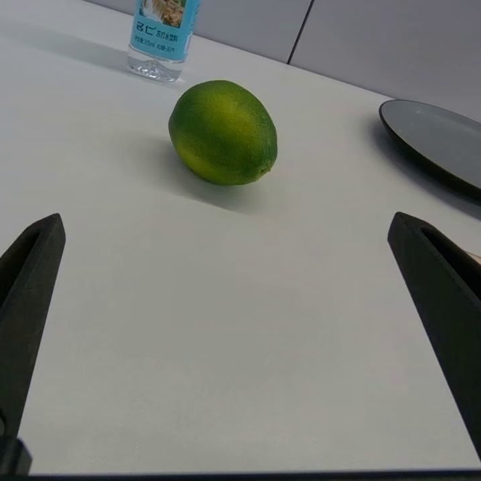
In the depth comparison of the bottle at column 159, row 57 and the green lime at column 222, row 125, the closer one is the green lime.
